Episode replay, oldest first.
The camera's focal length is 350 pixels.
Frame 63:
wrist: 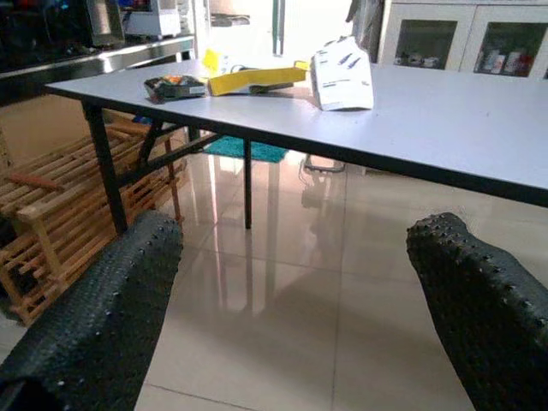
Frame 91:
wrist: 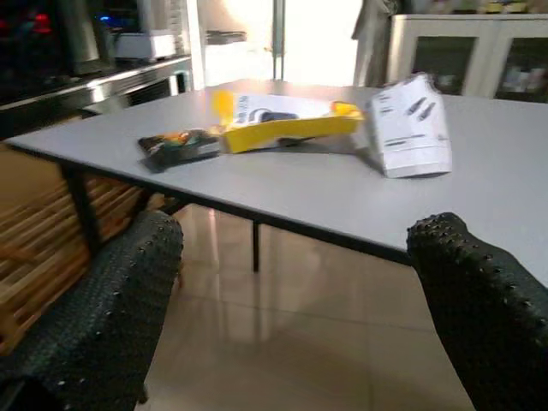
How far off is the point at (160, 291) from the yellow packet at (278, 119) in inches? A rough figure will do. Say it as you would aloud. seventeen inches
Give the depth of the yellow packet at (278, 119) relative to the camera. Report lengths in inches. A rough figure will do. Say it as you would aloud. nineteen inches
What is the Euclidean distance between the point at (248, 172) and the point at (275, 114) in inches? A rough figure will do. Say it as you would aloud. five inches
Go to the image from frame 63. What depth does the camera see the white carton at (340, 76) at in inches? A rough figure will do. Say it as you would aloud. twenty inches
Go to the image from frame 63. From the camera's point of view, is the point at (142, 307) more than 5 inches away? no
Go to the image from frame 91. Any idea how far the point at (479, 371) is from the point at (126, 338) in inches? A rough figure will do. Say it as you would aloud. three inches
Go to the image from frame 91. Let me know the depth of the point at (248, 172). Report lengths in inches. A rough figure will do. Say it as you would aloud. sixteen inches
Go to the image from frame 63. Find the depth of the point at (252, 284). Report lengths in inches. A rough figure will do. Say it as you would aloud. forty-five inches
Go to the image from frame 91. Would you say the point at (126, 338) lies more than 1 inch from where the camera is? yes
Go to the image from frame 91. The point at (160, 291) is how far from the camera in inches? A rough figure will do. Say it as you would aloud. three inches
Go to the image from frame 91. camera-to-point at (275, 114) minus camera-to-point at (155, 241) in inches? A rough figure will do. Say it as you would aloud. sixteen inches
